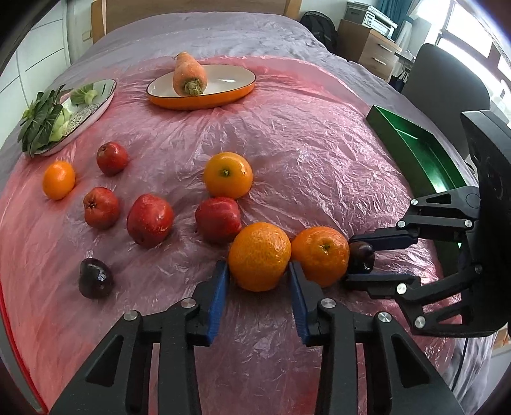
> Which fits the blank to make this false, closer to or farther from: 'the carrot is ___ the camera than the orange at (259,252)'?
Closer to
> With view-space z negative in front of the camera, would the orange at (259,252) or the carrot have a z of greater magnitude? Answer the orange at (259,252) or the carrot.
The carrot
